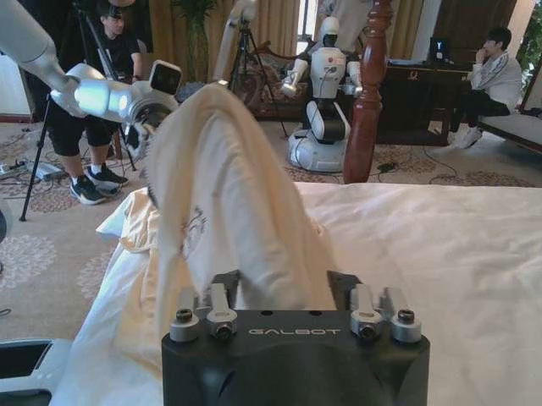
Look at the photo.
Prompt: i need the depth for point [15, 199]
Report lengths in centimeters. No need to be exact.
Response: about 199 cm

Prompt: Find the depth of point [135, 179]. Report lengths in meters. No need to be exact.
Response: about 2.32 m

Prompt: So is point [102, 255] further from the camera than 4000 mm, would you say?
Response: nope

